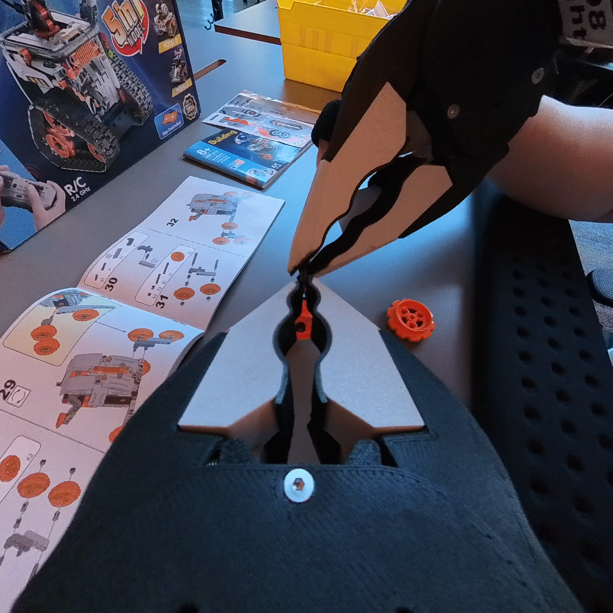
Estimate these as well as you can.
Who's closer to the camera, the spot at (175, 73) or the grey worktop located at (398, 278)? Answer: the grey worktop located at (398, 278)
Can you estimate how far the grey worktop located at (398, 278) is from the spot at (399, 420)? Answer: 8.1 inches
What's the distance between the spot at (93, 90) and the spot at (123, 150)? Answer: 2.3 inches
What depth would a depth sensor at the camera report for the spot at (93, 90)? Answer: 10.0 inches
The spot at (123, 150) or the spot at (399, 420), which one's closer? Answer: the spot at (399, 420)
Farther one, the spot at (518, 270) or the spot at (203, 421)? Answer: the spot at (518, 270)
